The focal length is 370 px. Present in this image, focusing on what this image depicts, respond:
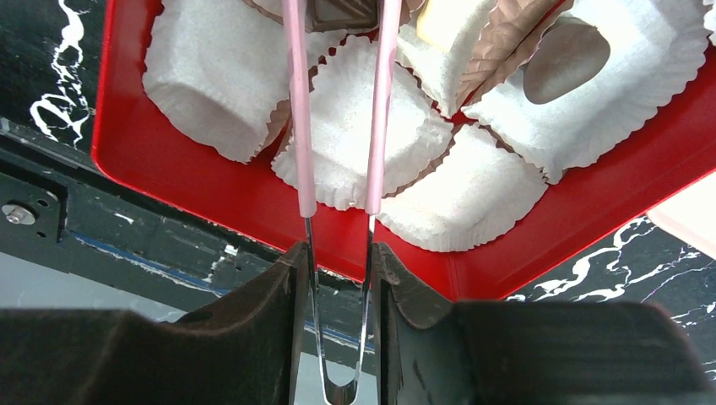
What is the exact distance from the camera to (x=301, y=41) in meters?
0.119

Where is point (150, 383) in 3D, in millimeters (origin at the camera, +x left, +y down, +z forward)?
(24, 20, 41)

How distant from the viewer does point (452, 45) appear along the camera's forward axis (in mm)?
151

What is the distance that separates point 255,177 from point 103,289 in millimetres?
241

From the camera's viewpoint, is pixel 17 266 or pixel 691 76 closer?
pixel 691 76

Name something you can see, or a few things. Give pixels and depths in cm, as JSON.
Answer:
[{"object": "pink tweezers", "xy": [296, 110], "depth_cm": 12.5}]

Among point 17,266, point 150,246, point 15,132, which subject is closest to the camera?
point 15,132

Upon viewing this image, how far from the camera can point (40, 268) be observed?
0.313 m

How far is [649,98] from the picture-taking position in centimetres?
15.5

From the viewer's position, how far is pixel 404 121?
0.605 feet

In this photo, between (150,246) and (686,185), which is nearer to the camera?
(686,185)

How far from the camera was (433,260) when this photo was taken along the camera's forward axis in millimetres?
232

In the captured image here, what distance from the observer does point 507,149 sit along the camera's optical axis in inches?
6.92

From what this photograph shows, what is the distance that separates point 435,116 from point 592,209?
0.083 m

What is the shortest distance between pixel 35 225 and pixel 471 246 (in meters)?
0.313

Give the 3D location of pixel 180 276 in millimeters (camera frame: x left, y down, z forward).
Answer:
(152, 60, 310)

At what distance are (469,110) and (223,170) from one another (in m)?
0.125

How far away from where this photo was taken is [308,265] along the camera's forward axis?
14.7cm
